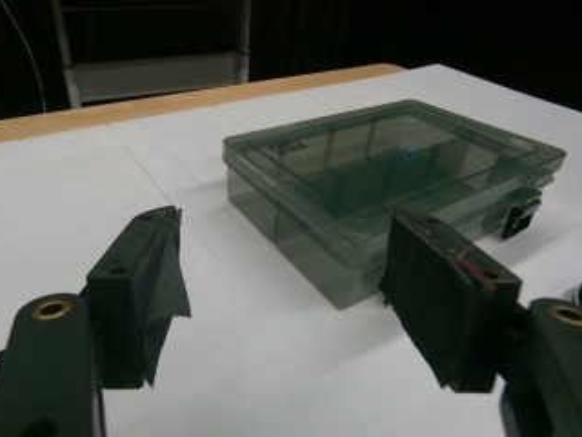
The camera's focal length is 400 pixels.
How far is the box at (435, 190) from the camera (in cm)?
26.8
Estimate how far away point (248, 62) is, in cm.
174.0
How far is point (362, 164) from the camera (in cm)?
35.3
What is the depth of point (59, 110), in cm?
157.3
